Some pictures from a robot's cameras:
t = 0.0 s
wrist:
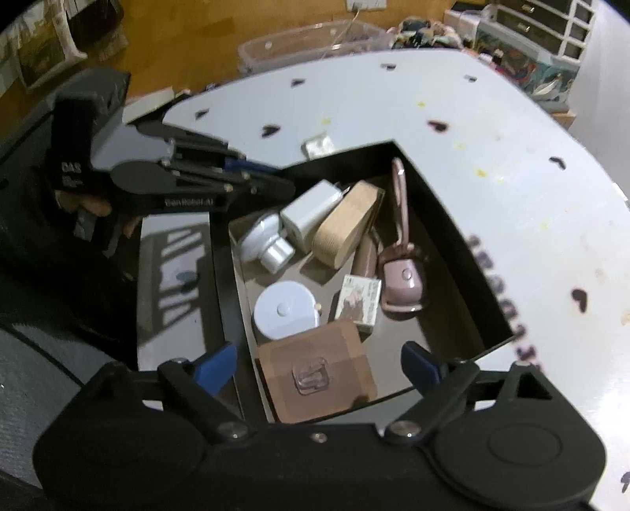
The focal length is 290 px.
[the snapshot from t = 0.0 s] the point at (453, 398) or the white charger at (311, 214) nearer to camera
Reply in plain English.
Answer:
It's the point at (453, 398).
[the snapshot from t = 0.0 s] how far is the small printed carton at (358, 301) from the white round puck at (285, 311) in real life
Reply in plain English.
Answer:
It's about 0.060 meters.
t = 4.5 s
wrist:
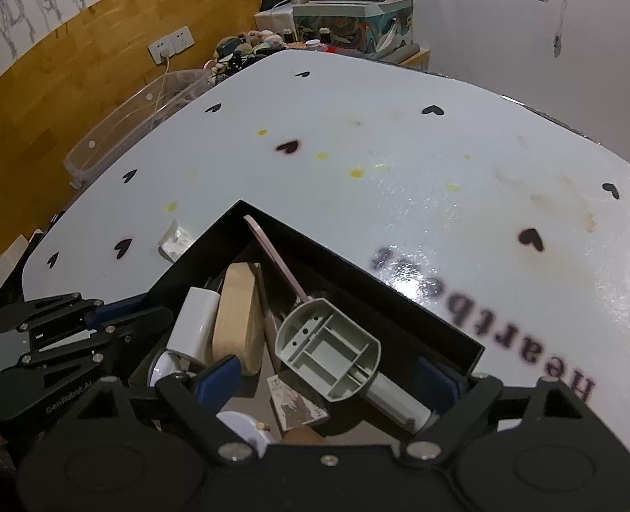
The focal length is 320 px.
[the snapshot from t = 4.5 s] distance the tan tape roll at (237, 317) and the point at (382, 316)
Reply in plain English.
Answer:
Just about 0.101 meters.
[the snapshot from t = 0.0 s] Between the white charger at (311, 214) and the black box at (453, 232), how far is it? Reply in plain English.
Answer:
Roughly 0.116 meters.
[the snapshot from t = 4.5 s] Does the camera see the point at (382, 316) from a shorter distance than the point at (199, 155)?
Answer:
yes
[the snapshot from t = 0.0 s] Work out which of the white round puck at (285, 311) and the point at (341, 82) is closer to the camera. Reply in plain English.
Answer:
Should be the white round puck at (285, 311).
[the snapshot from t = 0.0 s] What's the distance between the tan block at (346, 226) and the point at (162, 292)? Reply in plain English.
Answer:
I'd say 0.204 meters.
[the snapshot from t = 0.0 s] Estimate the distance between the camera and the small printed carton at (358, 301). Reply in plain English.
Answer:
It's about 0.229 meters away.
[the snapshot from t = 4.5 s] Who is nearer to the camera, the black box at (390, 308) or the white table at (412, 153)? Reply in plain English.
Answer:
The black box is closer to the camera.
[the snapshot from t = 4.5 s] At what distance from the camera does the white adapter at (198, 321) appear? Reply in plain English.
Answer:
Close to 0.214 meters.
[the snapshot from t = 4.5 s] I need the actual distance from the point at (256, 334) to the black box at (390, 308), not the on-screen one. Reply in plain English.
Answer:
I'd say 0.098 meters.
